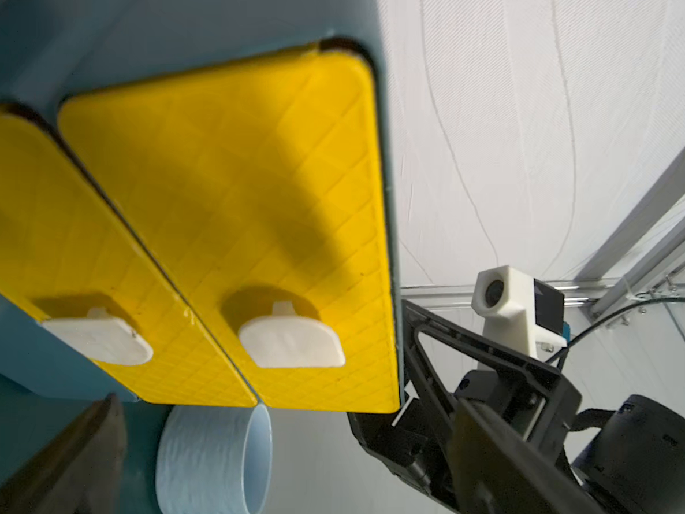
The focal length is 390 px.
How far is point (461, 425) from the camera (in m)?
0.09
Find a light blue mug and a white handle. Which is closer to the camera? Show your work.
Light blue mug: pixel (215, 463), depth ≈ 33.9 cm
White handle: pixel (289, 344), depth ≈ 12.7 cm
Depths: 12.7 < 33.9
Closer to the camera: white handle
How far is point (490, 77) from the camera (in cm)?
34.3
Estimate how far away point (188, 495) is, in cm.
34.1
